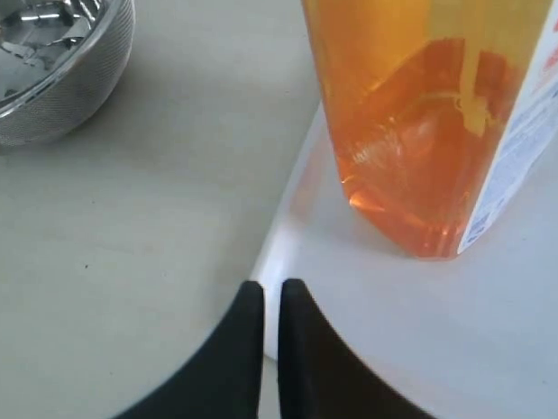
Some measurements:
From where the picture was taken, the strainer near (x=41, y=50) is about 338 millimeters away.
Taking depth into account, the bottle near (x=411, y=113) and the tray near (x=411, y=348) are 136 millimeters apart.
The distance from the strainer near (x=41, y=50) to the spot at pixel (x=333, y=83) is 280 millimeters.
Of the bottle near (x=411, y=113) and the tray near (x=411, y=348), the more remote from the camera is the tray.
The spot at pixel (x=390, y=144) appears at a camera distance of 168 millimeters.
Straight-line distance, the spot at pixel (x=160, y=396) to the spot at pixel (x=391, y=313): 191 millimeters.
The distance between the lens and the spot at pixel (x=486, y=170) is 146 millimeters.
